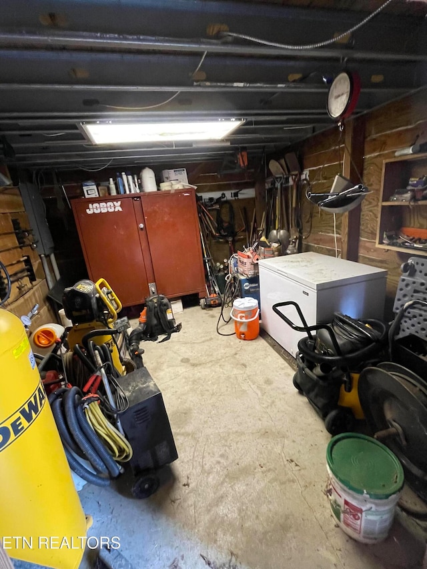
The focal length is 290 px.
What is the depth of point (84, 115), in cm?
151.1
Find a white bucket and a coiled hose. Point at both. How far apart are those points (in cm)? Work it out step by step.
White bucket: pixel (363, 486), depth: about 101.0 cm
Coiled hose: pixel (81, 438), depth: about 110.3 cm
Gap in the image plane: about 101.8 cm
Depth gap = 110.3 - 101.0 = 9.3 cm
Straight-line distance = sqrt(gap in the image plane^2 + depth gap^2) = sqrt(101.8^2 + 9.3^2) = 102.2 cm
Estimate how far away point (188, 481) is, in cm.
132.7
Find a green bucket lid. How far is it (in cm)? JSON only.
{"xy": [364, 465], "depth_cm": 106.9}
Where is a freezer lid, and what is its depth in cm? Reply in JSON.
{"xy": [319, 269], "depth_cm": 193.0}
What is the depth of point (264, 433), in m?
1.529
